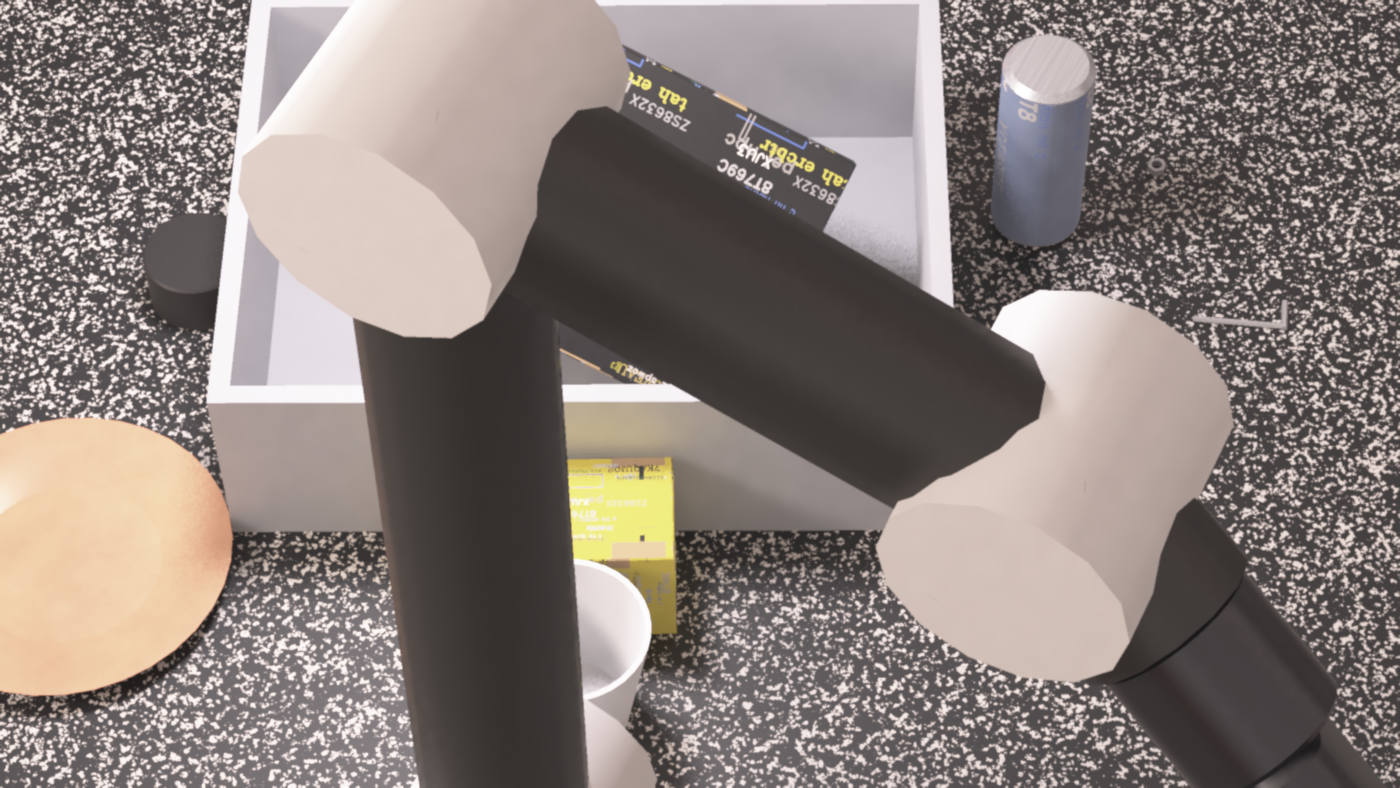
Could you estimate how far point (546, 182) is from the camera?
1287 mm

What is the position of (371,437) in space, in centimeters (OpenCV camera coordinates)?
(-13.5, 1.8, 145.2)

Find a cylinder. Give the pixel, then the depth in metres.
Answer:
(186,269), 2.047 metres

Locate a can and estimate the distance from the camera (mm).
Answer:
(1042, 139), 2016 mm

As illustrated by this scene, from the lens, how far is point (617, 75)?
132.3cm

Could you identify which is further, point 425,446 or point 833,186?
point 833,186

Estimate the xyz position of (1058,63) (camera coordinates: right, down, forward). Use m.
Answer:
(0.203, -0.187, 2.005)

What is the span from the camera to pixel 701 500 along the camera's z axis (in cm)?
195.3

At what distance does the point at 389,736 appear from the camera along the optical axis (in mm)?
1897

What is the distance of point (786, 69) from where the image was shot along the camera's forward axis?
209.9 centimetres

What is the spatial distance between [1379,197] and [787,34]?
14.56 inches

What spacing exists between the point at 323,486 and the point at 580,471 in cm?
14.6

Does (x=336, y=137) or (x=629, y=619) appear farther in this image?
(x=629, y=619)

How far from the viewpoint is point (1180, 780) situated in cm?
187.5

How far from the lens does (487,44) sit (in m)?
1.277

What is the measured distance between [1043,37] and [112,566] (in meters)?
0.604

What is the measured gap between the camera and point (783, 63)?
209.5 centimetres

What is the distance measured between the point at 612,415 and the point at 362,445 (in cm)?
13.9

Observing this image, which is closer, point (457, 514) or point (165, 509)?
point (457, 514)
